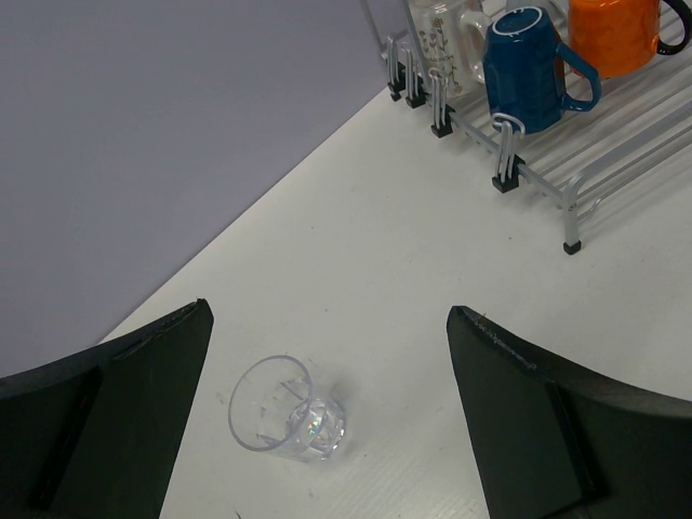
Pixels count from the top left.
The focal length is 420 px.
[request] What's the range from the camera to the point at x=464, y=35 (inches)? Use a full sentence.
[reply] The camera's distance to the point at x=464, y=35 comes out to 19.9 in.
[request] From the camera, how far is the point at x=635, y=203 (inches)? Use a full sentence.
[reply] The distance from the camera to the point at x=635, y=203 is 16.9 in.
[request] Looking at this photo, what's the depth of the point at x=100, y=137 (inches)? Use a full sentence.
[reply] The point at x=100, y=137 lies at roughly 21.2 in from the camera.
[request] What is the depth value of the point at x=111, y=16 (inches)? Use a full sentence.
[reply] The point at x=111, y=16 sits 19.2 in from the camera.
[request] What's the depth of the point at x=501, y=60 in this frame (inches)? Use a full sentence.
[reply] In camera coordinates, the point at x=501, y=60 has a depth of 16.9 in.
